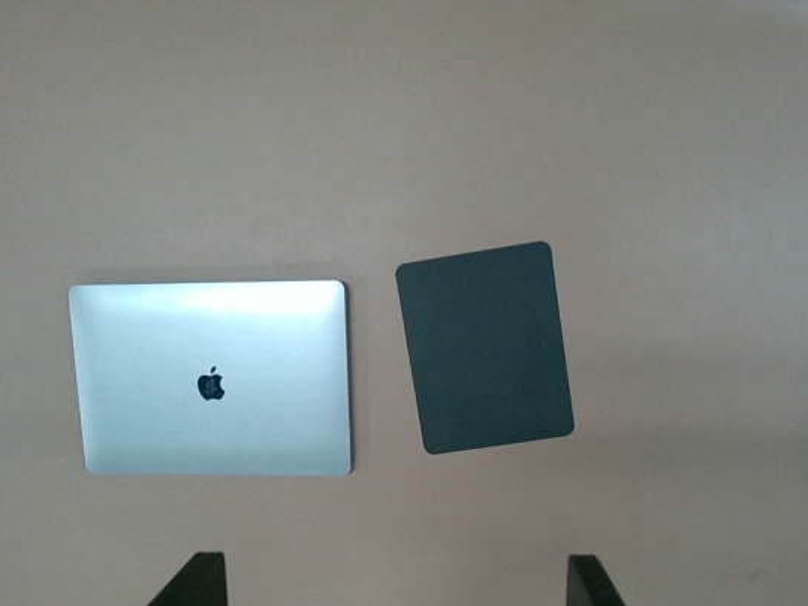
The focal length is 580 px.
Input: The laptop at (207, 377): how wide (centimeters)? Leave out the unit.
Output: 21
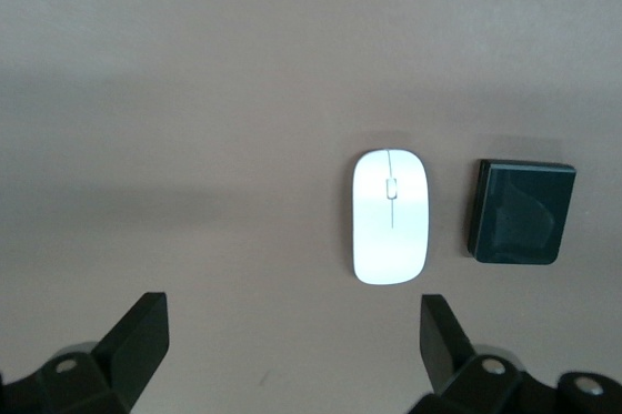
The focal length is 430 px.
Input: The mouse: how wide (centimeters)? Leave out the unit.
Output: 6
